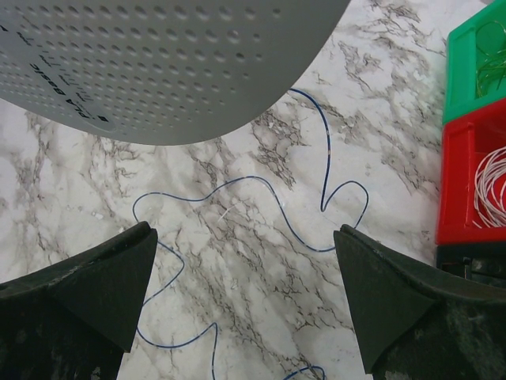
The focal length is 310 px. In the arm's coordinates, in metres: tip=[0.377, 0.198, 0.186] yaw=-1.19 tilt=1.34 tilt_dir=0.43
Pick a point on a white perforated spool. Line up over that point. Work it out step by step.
White perforated spool: pixel (148, 71)
Where the gripper would land: (288, 289)
Offset right in the image ≈ 0.002 m
Offset up in the image ≈ 0.007 m
Image right, in the arm's axes = (cos(yaw), sin(yaw)) = (cos(-1.19), sin(-1.19)) = (0.372, -0.928)
Image up, in the arm's axes = (-sin(yaw), cos(yaw)) = (0.928, 0.372)
Move = offset right × image right + offset up × image up = 0.002 × (0.372, -0.928) + 0.007 × (0.928, 0.372) = (0.007, 0.001) m
Goal = tip + move = (0.377, 0.198) + (0.007, 0.001) = (0.384, 0.199) m
Distance to move = √(0.007² + 0.001²) = 0.007 m
Lined up before moving (within 0.02 m)? 0.007 < 0.02, so yes
